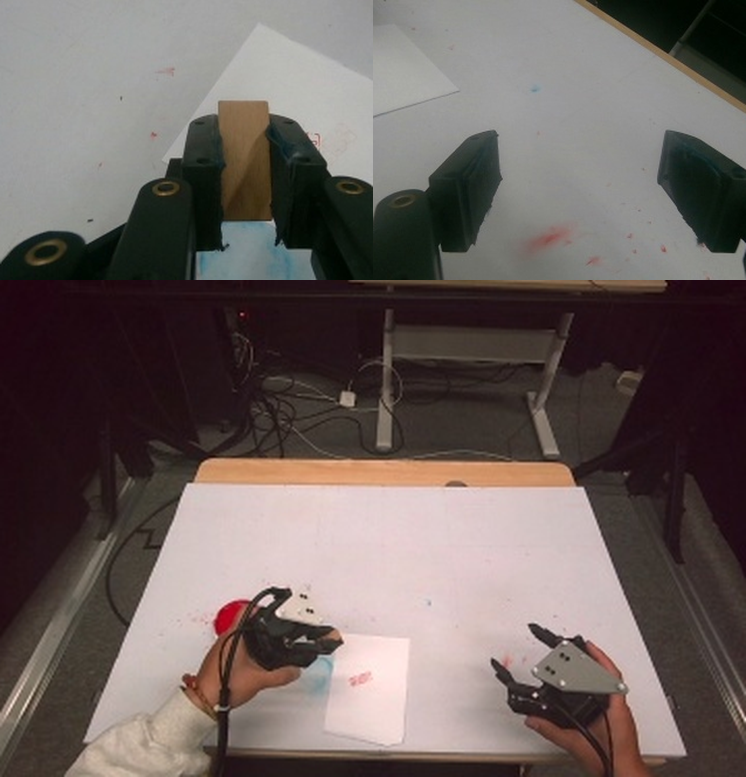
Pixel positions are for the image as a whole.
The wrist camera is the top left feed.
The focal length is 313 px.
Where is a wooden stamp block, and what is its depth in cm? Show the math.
Location: (244, 158)
Endpoints: (243, 100), (246, 218)
Apparent span = √((246 - 243)² + (218 - 100)²) = 118 px
Actual span ≈ 3.9 cm
Distance from the camera = focal length × actual span / apparent span = 313 × 3.9 / 118 = 10.3 cm
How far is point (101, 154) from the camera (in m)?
0.18
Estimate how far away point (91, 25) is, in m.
0.20
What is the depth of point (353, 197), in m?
0.07
